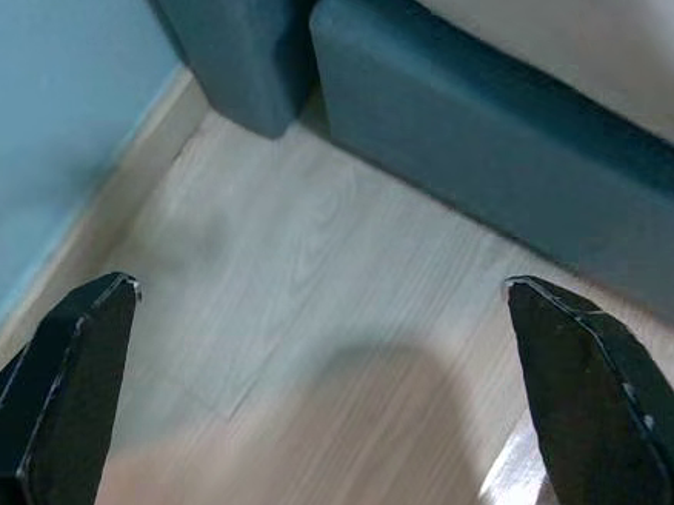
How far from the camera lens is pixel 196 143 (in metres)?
0.661

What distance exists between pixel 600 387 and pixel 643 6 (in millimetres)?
211

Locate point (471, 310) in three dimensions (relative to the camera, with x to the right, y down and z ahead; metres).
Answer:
(0.120, 0.051, 0.578)

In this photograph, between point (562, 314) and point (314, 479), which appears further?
point (314, 479)

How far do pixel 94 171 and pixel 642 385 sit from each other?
0.546m

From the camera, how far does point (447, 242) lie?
60.1cm

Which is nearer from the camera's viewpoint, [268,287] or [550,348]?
[550,348]

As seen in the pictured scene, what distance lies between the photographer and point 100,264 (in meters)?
0.601

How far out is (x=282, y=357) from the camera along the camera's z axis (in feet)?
1.917

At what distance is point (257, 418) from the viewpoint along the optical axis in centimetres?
56.9

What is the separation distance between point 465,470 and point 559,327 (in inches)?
18.78

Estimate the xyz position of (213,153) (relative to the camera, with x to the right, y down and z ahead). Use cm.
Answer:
(-13.1, -10.5, 64.8)

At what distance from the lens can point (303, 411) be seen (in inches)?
22.34

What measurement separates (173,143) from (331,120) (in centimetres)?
16.5

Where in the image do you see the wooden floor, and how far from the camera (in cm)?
(299, 367), 58.0 cm

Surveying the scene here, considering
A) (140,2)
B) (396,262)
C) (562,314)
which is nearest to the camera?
(562,314)

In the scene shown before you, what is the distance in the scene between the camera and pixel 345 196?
0.631 metres

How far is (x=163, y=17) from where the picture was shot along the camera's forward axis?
515 mm
